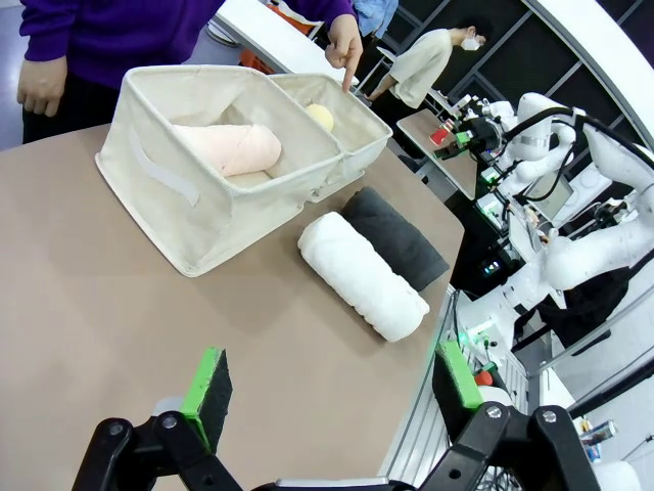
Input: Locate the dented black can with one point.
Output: I'd need a view that shows the dented black can, and this one doesn't.
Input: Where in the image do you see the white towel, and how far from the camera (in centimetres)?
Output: (x=363, y=274), 50 cm
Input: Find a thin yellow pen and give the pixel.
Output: I can't spot any thin yellow pen.
